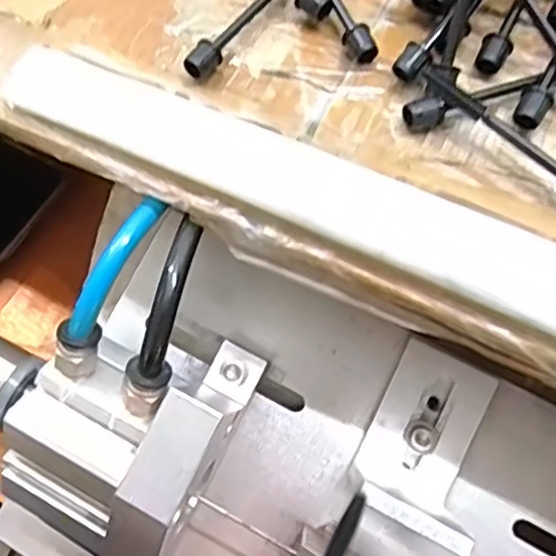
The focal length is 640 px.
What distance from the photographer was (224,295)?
0.910 ft

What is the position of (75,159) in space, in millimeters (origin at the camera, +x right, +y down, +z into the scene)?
(-71, -41, 220)

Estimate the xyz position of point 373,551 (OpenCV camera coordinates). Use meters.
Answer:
(0.037, 0.107, 0.260)

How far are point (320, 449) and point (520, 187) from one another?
0.129 meters

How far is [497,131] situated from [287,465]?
15.3 centimetres

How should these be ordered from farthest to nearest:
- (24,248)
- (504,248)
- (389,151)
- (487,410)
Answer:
(24,248) > (487,410) > (389,151) > (504,248)

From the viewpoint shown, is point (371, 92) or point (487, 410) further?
point (487, 410)

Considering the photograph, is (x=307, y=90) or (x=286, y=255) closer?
(x=286, y=255)

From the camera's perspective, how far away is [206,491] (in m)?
0.267

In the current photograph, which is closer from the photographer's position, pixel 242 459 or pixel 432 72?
pixel 432 72

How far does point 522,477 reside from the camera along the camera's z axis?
26.0 cm

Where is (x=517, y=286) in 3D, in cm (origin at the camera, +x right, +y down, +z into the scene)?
(6.9, 0.2, 18.7)

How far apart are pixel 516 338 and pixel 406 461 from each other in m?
0.088

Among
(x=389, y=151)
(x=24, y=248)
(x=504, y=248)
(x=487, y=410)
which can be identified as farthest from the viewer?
(x=24, y=248)

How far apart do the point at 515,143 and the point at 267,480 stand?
16.2 centimetres

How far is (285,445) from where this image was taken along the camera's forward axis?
268 millimetres

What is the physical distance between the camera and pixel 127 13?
9.71 inches

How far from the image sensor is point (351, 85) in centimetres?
23.1

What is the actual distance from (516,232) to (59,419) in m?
0.162

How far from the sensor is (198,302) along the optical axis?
0.908ft

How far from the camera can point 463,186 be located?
211mm

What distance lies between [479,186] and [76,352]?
14.5 cm

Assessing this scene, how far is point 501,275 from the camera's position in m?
0.189
